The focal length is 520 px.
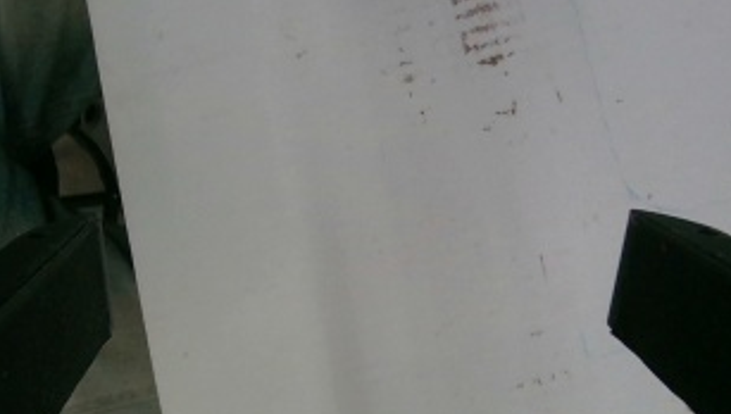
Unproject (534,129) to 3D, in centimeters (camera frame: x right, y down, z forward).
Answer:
(10.4, -4.8, 33.2)

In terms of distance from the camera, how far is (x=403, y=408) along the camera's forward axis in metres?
0.30

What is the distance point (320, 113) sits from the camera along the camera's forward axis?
12.32 inches

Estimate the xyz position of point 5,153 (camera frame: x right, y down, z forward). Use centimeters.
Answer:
(-31.9, -4.8, 42.7)

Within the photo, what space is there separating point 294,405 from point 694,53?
13.15 inches

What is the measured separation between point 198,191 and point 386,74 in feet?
0.44

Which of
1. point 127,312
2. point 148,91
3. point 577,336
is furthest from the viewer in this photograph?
point 127,312

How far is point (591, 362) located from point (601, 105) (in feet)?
0.52

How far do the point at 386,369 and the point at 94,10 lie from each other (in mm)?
279

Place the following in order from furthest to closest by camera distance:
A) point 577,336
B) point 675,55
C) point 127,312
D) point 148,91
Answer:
point 127,312, point 675,55, point 577,336, point 148,91

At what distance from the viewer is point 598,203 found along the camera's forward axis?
33.3 centimetres

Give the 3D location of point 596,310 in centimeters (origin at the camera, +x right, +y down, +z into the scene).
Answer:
(13.7, 6.2, 32.6)

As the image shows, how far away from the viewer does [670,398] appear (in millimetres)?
328

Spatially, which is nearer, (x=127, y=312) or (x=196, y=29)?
(x=196, y=29)

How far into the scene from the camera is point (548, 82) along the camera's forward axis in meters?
0.34

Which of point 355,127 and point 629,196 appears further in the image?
point 629,196

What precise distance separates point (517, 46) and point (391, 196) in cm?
12.6

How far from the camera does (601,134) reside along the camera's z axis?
33.8 cm

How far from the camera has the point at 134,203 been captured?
292 mm

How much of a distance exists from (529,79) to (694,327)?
10.83 inches

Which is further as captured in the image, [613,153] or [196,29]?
[613,153]

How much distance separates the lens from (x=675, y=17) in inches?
13.90

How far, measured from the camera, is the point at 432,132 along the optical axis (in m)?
0.32
